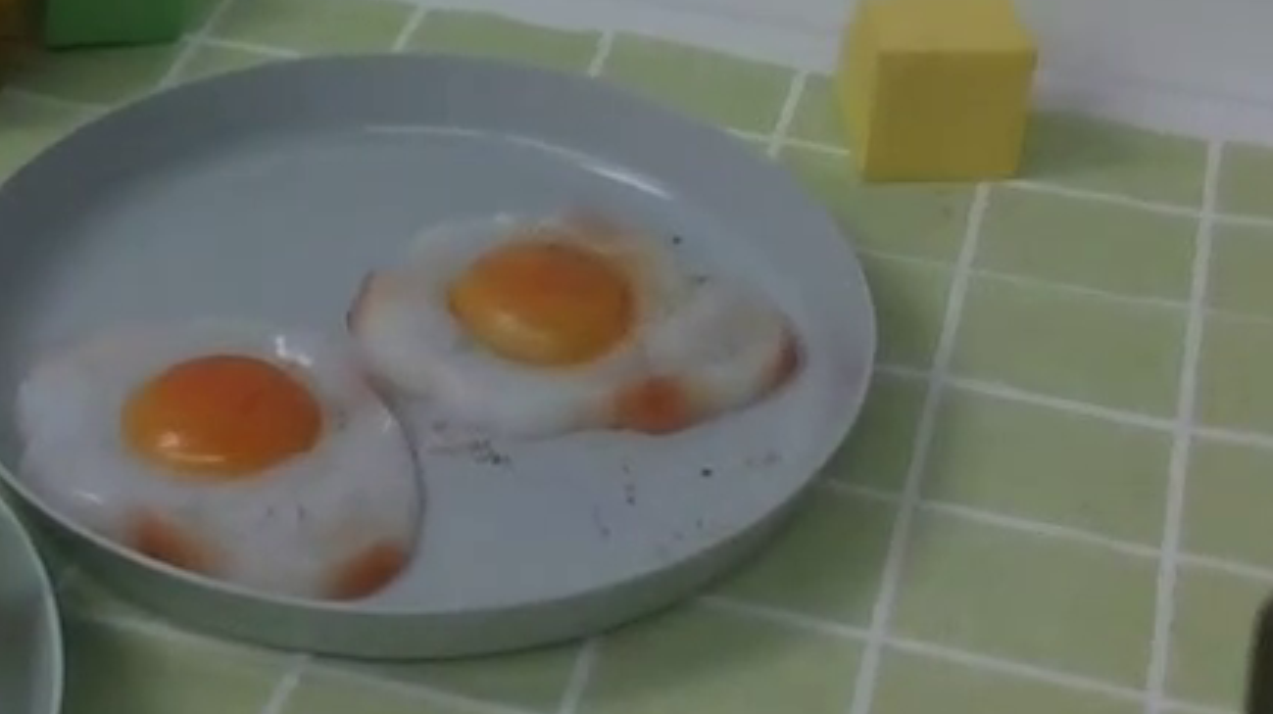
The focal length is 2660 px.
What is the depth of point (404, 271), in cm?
56.6
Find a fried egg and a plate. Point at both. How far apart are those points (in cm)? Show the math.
Fried egg: pixel (210, 436), depth ≈ 51.2 cm
Plate: pixel (236, 192), depth ≈ 59.5 cm
Difference across the image ≈ 4.5 cm
Depth difference = 59.5 - 51.2 = 8.3 cm
Total distance = √(difference across the image² + depth difference²) = √(4.5² + 8.3²) = 9.4 cm
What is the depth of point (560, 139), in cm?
60.6
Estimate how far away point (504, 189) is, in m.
0.60
